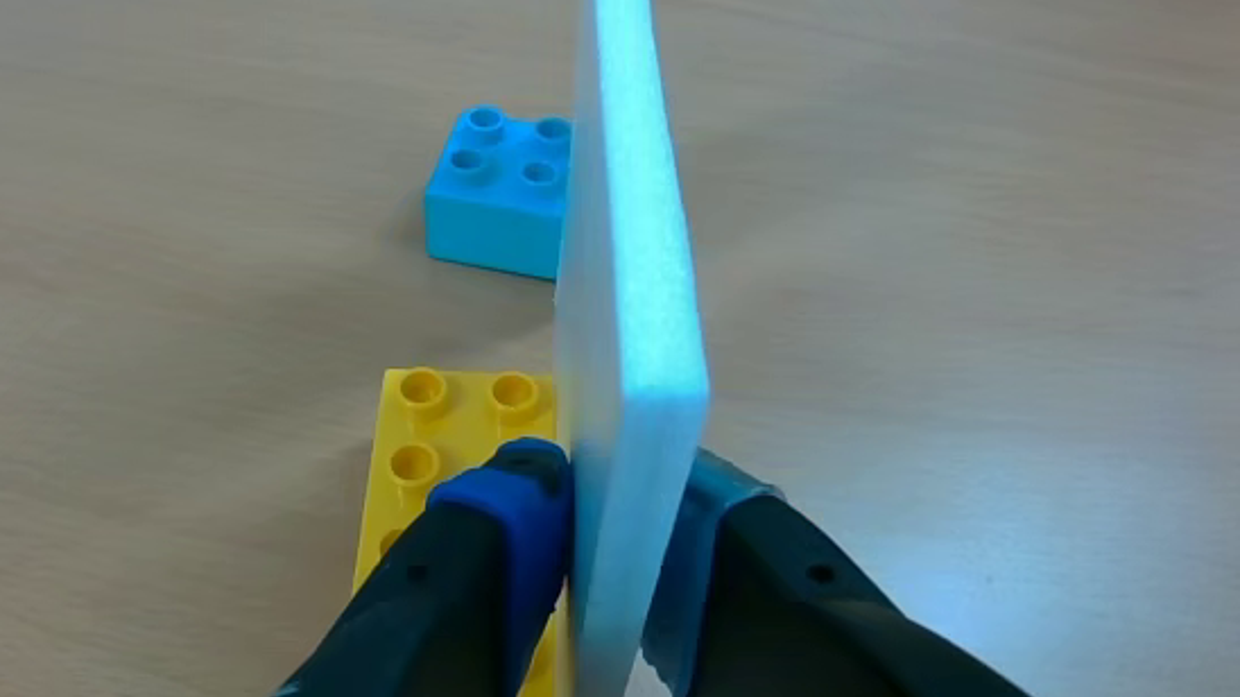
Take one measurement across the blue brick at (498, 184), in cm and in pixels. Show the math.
Real size: about 3.4 cm
Edge pixels: (484, 266), (511, 119)
Apparent size = sqrt((511 - 484)^2 + (266 - 119)^2) = 149 px
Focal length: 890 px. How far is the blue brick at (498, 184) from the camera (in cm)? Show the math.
Depth = focal length * real size / apparent size = 890 * 3.4 / 149 = 20.3 cm
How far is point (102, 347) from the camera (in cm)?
18.2
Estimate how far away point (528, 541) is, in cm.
10.4
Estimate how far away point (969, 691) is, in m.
0.07
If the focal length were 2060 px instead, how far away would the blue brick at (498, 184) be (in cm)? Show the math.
Depth = focal length * real size / apparent size = 2060 * 3.4 / 149 = 47.0 cm
